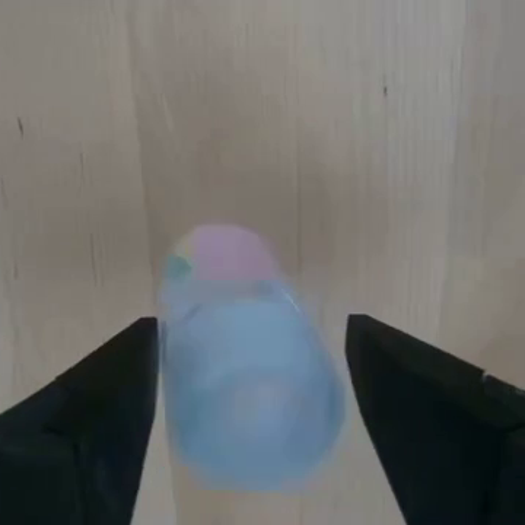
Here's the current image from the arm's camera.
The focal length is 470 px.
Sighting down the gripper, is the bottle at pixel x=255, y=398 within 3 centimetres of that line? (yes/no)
Yes.
